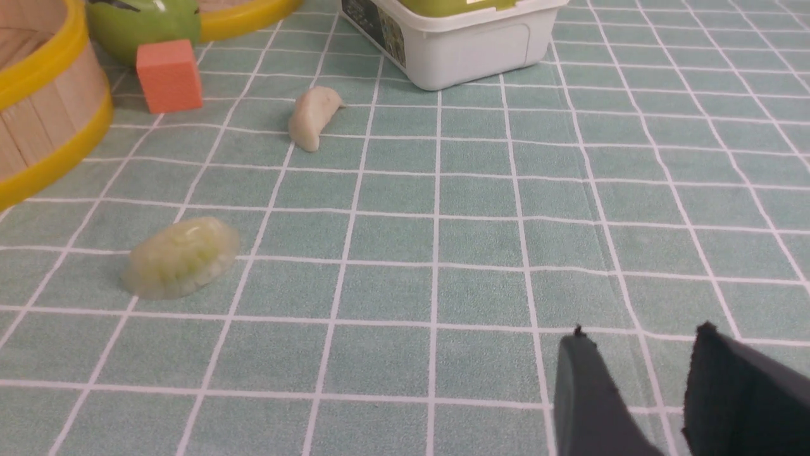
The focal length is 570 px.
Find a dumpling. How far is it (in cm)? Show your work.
Pixel: (184, 257)
Endpoints: (164, 230), (198, 289)
Span in pixels = sqrt((198 - 164)^2 + (289 - 230)^2) = 68 px
Real span: about 3.3 cm
Distance from the camera = focal length * real span / span in pixels = 570 * 3.3 / 68 = 27.7 cm
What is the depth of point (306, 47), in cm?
47.7
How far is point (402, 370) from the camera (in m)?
0.256
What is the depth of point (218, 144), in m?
0.379
